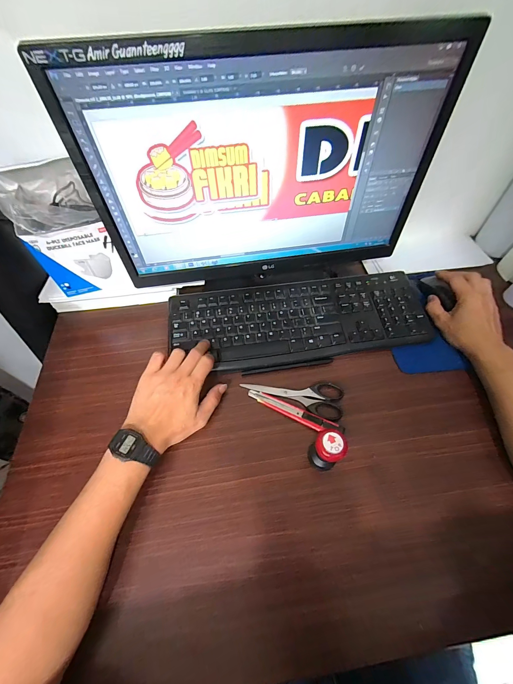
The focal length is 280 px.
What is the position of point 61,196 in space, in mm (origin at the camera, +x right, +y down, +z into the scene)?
(-273, -204, 384)

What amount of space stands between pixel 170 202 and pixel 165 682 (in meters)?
0.517

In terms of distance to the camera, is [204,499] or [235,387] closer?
[204,499]

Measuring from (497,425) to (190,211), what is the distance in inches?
20.30

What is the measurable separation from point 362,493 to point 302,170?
41.3 centimetres

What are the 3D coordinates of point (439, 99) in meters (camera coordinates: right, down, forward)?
(0.206, -0.273, 0.310)

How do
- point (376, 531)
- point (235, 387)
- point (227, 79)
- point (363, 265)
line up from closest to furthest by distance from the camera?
point (227, 79) → point (376, 531) → point (235, 387) → point (363, 265)

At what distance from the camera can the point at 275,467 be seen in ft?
1.194

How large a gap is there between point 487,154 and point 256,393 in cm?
60.8

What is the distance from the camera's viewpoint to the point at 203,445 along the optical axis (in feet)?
1.253

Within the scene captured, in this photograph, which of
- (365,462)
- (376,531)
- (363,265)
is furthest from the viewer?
(363,265)

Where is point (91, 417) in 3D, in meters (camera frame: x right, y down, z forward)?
(-0.245, 0.112, 0.408)

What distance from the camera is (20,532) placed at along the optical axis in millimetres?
331

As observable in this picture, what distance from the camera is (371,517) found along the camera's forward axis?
33.1 cm

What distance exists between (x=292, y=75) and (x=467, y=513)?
1.739 ft

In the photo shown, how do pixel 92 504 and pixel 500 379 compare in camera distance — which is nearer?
pixel 92 504

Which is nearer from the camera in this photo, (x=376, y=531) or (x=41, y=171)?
(x=376, y=531)

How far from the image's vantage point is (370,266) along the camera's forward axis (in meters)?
0.575

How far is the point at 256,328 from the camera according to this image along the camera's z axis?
46.1 cm

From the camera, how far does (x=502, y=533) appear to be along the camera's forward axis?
0.325m

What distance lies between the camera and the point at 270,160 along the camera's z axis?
0.332 metres

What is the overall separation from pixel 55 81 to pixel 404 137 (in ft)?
1.262

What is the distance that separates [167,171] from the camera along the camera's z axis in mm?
325
